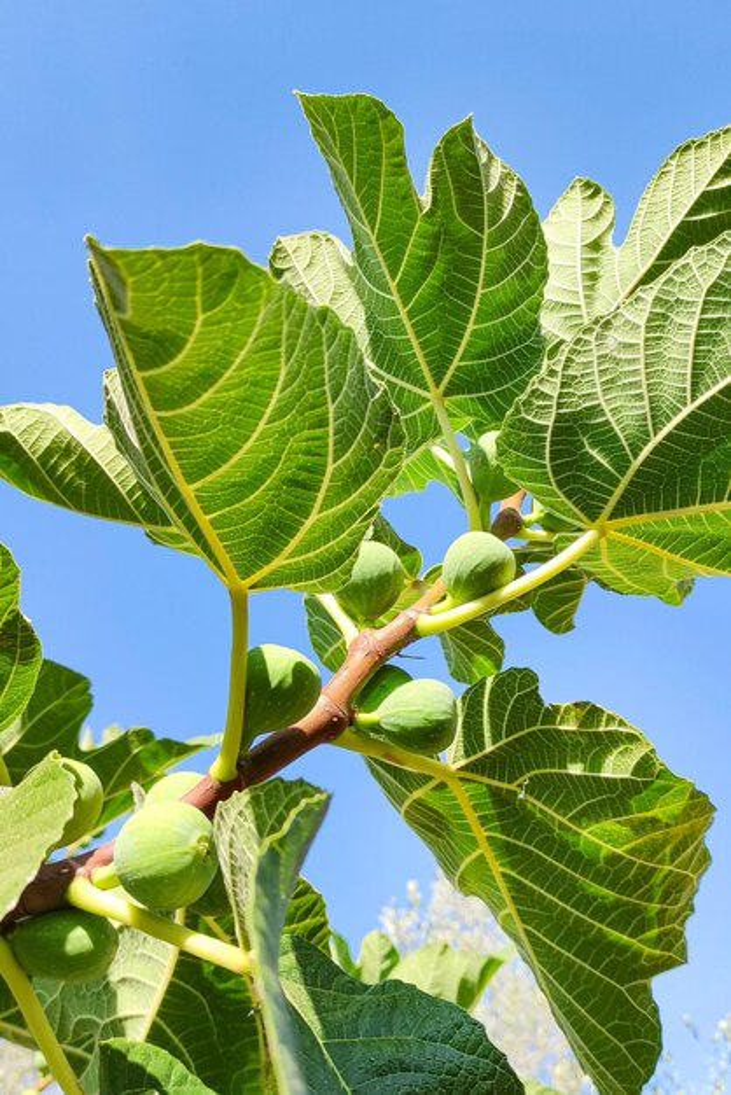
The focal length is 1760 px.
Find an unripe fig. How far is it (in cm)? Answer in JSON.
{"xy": [167, 856], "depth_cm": 52.2}
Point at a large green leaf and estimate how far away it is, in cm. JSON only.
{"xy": [427, 266], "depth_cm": 71.5}
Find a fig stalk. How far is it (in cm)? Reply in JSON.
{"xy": [235, 693], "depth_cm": 57.8}
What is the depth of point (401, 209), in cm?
71.0
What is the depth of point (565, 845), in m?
0.690
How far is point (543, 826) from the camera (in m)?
0.690
